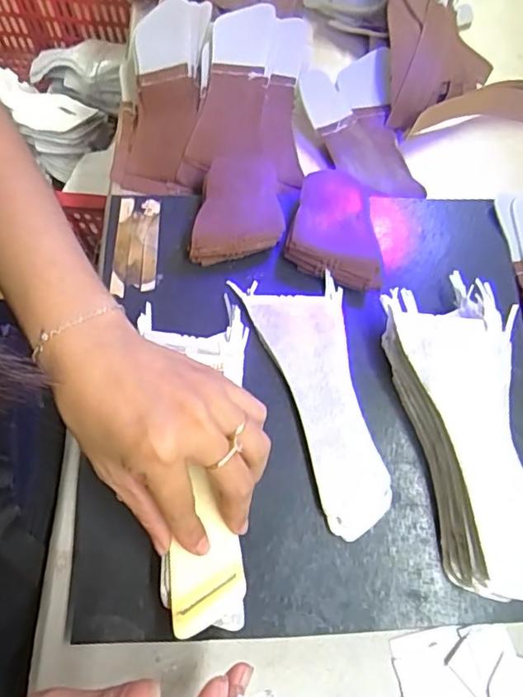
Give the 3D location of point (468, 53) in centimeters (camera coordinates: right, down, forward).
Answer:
(19.1, -27.2, 50.0)

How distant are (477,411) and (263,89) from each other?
300 mm

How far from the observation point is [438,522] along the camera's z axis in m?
0.34

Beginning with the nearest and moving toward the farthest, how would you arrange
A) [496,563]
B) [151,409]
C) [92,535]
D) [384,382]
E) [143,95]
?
[151,409]
[496,563]
[92,535]
[384,382]
[143,95]

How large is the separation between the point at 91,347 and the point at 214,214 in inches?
6.14

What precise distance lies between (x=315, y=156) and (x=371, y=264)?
145 millimetres

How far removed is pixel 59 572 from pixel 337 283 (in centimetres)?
26.9

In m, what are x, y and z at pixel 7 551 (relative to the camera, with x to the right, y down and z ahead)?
(-0.165, 0.132, 0.352)

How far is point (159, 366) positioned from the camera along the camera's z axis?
282 mm

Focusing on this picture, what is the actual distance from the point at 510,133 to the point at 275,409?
1.100 ft

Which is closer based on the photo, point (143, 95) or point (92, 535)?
point (92, 535)

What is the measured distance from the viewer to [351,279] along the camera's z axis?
0.38 meters

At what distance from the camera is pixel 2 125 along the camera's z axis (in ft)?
1.06

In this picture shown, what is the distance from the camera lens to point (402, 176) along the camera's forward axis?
0.45m

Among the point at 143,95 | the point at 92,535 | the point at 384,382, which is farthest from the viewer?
the point at 143,95

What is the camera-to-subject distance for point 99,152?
0.80 meters

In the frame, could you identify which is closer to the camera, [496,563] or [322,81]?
[496,563]

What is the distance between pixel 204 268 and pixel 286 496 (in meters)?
0.17

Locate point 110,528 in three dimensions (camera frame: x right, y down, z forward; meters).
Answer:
(-0.094, 0.112, 0.336)

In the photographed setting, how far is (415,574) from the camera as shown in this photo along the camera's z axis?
1.096ft

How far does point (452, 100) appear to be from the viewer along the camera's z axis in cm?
45.1

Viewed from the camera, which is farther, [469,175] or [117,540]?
[469,175]

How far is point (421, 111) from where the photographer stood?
1.483 ft
